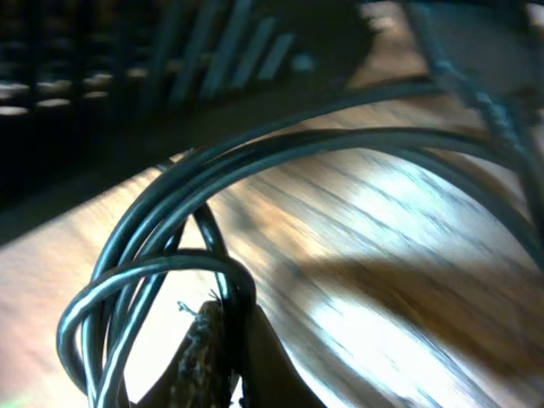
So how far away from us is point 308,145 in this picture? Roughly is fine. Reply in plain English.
I'd say 96mm.

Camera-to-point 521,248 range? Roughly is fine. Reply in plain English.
Approximately 87mm.

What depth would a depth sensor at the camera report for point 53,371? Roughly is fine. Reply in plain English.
Close to 205mm.

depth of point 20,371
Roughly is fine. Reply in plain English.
It's roughly 227mm from the lens.

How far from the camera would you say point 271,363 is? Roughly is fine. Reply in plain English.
Roughly 68mm from the viewpoint.

